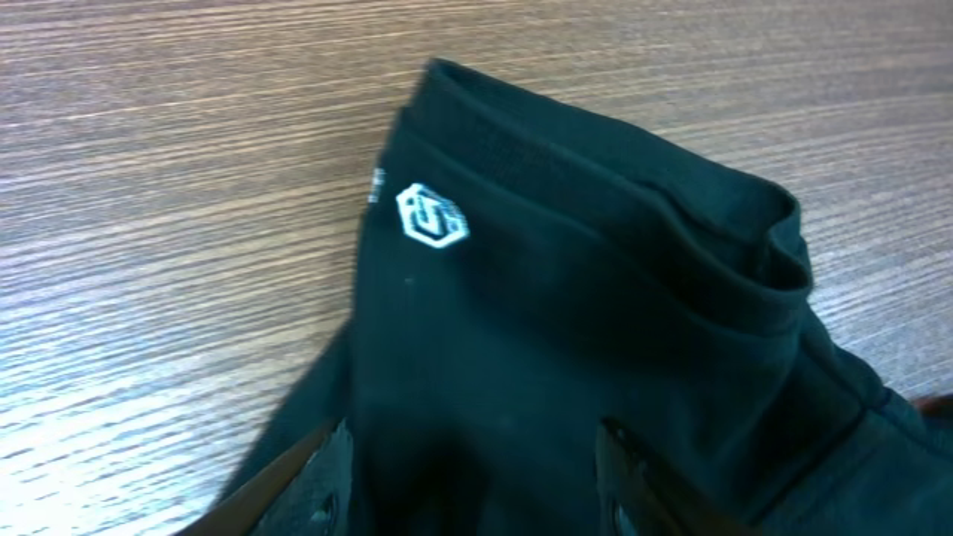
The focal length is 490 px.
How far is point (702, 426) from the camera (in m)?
0.139
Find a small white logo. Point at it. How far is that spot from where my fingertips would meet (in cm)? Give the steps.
Where the fingertips would meet: at (472, 440), depth: about 9.5 cm
Small white logo: at (432, 219), depth: about 13.9 cm
Forward = object depth - fingertip depth = 13.9 - 9.5 = 4.4 cm
Right of the fingertips: about -1.2 cm
Down from the fingertips: about -4.8 cm
Distance = sqrt(forward^2 + right^2 + down^2) = sqrt(4.4^2 + (-1.2)^2 + (-4.8)^2) = 6.6 cm
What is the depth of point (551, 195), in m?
0.146
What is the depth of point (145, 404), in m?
0.114
